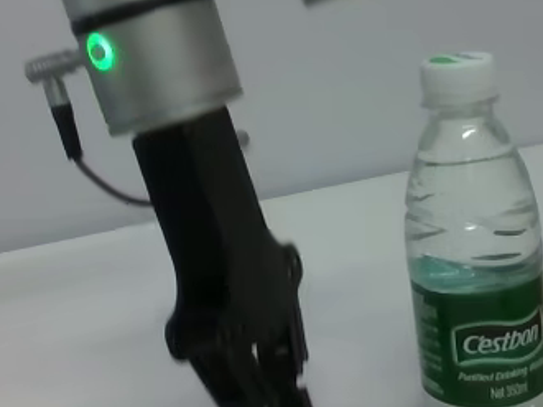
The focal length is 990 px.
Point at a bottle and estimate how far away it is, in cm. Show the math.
Location: (471, 223)
Edges: (409, 263), (542, 251)
Span in the image = sqrt((542 - 409)^2 + (263 - 251)^2) = 134 px
True span ≈ 5.8 cm
Distance from the camera = focal length * true span / span in the image = 990 * 5.8 / 134 = 42.9 cm
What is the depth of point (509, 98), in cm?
93.5
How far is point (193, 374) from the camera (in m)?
0.57
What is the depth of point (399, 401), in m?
0.51
